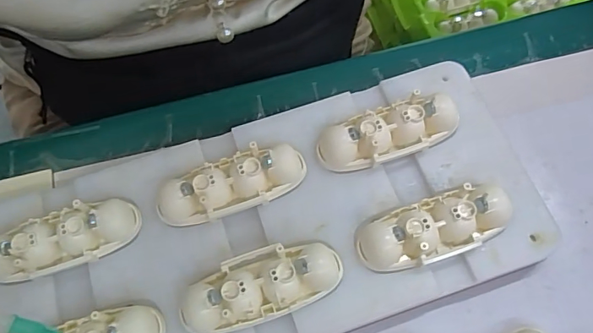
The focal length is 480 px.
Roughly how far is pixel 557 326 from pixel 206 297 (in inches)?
5.72

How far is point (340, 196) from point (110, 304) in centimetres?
10.4

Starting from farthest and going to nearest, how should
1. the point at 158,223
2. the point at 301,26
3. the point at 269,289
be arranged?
the point at 301,26
the point at 158,223
the point at 269,289

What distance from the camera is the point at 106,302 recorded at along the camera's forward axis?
191 millimetres

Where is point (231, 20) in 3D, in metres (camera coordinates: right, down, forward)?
(-0.038, -0.086, 0.284)

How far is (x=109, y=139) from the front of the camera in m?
0.24

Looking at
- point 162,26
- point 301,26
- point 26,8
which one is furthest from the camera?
point 301,26

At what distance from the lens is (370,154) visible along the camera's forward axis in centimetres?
20.5

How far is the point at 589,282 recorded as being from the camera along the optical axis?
0.21 meters

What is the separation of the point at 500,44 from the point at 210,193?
0.17m

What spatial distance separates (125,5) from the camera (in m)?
0.24

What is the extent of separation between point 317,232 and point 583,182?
130 millimetres

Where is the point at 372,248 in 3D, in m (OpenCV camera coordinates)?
(0.030, 0.032, 0.189)

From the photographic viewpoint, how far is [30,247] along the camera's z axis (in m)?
0.19

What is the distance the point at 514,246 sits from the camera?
194 millimetres

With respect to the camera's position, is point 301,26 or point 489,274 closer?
point 489,274

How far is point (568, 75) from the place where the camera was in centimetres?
24.9

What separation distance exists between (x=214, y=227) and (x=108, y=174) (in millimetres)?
56

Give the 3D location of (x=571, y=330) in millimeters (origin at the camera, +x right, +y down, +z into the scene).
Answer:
(114, 68, 200)

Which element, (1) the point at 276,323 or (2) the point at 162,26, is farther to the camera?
(2) the point at 162,26

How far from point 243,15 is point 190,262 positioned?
0.15 meters

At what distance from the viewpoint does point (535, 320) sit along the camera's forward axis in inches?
7.94

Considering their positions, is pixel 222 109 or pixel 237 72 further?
pixel 237 72
